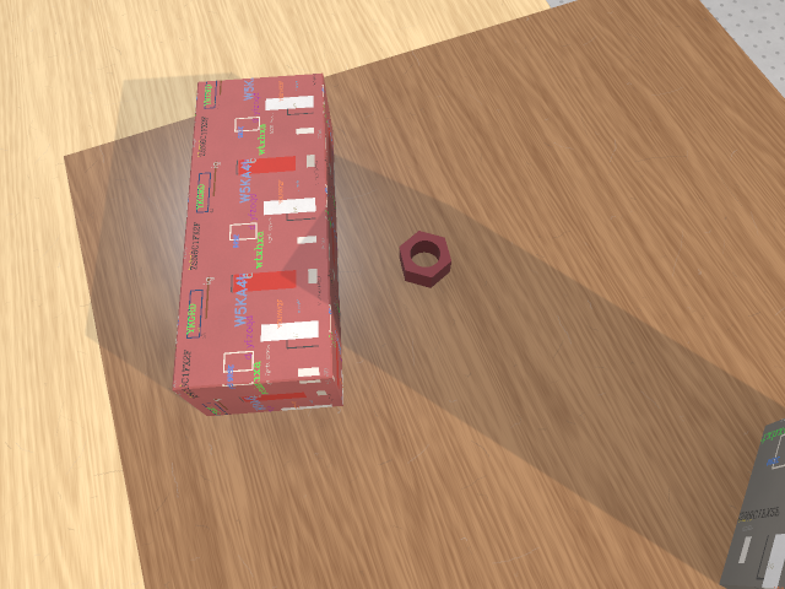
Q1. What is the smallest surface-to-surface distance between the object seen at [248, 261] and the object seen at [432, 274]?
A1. 35 millimeters.

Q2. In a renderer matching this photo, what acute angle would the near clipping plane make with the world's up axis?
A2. 66 degrees.

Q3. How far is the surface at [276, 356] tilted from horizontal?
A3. 0 degrees.

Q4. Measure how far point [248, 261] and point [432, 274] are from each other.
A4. 96 millimeters.

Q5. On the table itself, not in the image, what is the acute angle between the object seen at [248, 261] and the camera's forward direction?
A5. 2 degrees.

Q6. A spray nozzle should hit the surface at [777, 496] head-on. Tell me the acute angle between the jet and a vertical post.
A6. 90 degrees.

